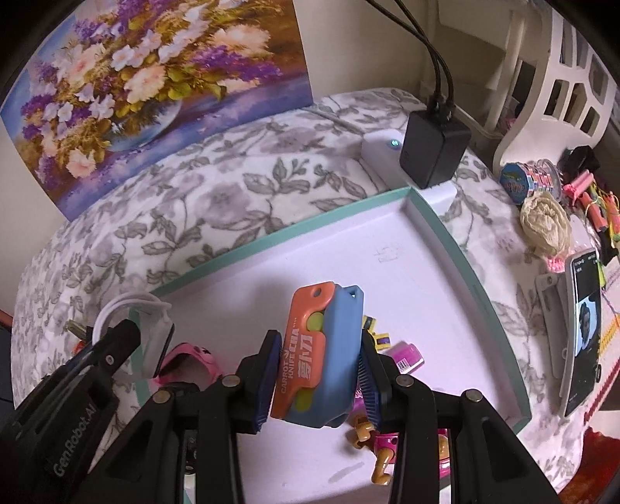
(1) please estimate depth for pixel column 183, row 366
(Unit: centimeters) Format: JSON
Solution: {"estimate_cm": 17.8}
(2) Need depth of pixel column 369, row 126 from the camera. (Unit: centimeters) Format: JSON
Solution: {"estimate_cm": 28.5}
(3) Guess how far pixel column 302, row 253 is from the lens. (Unit: centimeters) Format: JSON
Solution: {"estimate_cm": 21.1}
(4) Tell me how far into the scene pixel column 424, row 192 sits, measured from the camera. (Unit: centimeters) Format: JSON
Solution: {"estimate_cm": 19.3}
(5) What is the depth value of pixel column 418, row 239? (Unit: centimeters) Format: JSON
Solution: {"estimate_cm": 20.5}
